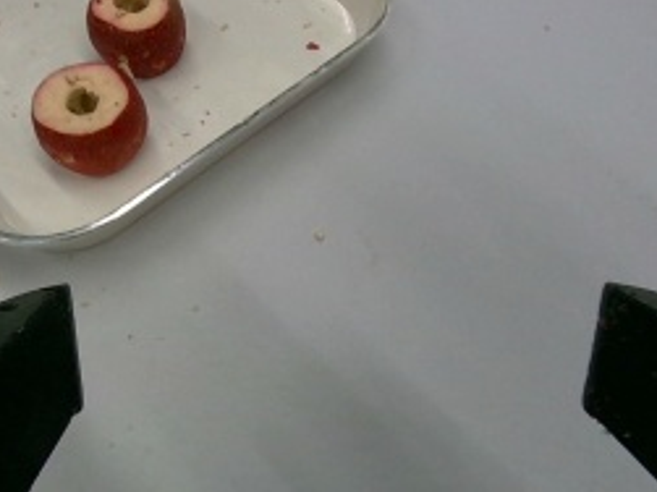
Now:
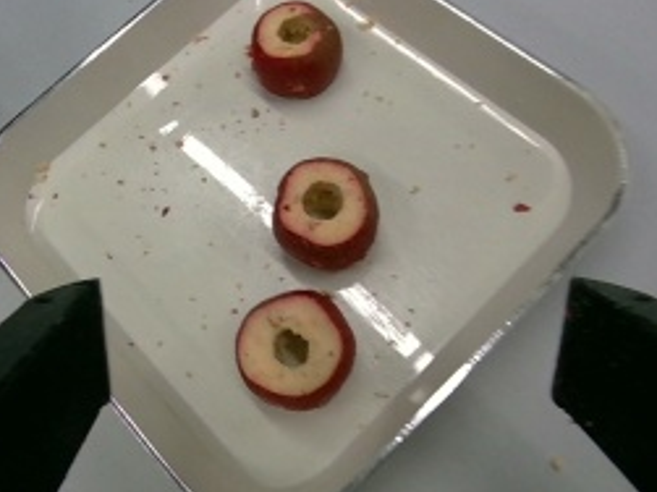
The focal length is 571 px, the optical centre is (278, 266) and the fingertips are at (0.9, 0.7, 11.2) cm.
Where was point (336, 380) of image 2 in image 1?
[120, 130]
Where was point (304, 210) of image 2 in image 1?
[114, 4]
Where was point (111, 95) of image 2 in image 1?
out of view
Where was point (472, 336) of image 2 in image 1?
[255, 114]
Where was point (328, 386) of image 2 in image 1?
[111, 131]
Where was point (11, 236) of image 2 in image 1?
out of view
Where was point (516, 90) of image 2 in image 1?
out of view
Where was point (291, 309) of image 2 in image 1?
[88, 72]
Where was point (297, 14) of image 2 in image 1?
out of view
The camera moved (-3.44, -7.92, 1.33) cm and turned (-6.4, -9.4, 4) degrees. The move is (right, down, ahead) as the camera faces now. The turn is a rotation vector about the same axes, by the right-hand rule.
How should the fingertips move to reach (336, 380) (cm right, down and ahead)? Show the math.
Match in image 1: (120, 130)
Lens distortion: small
Without the rotation = (120, 130) rotated by (6.4, 9.4, -4) degrees = (203, 74)
Shift in y = 74 - 380 = -306 px
Pixels from centre = 74 - 266 = -192 px
Depth = (focal length * move down - pixels from centre * move ahead) / shift = (571 * (-7.92) - (-192) * 1.33) / (-306) = (-4522.32 - (-255.36)) / (-306) = -4266.96 / (-306) = 13.9 cm
Right of the camera = (x - centre x) * depth / focal length = (336 - 278) * 13.9 / 571 = 1.4 cm
Down from the camera = (y - centre y) * depth / focal length = (380 - 266) * 13.9 / 571 = 2.8 cm
Offset = (right, down, depth) - fingertips = (1.4, 2.8, 13.9) - (0.9, 0.7, 11.2) = (0.5, 2.1, 2.7) cm
Would closing now pinch that exact spot? no
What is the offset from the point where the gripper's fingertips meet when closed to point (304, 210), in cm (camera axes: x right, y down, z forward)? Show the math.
Match in image 1: (114, 4)
Lens distortion: small
Without the rotation = (114, 4) rotated by (6.4, 9.4, -4) degrees = (185, -57)
Shift in y = -57 - 210 = -267 px
Pixels from centre = -57 - 266 = -323 px
Depth = (focal length * move down - pixels from centre * move ahead) / shift = (571 * (-7.92) - (-323) * 1.33) / (-267) = (-4522.32 - (-429.59)) / (-267) = -4092.73 / (-267) = 15.3 cm
Right of the camera = (x - centre x) * depth / focal length = (304 - 278) * 15.3 / 571 = 0.7 cm
Down from the camera = (y - centre y) * depth / focal length = (210 - 266) * 15.3 / 571 = -1.5 cm
Offset = (right, down, depth) - fingertips = (0.7, -1.5, 15.3) - (0.9, 0.7, 11.2) = (-0.2, -2.2, 4.1) cm
Would closing now pinch that exact spot? no
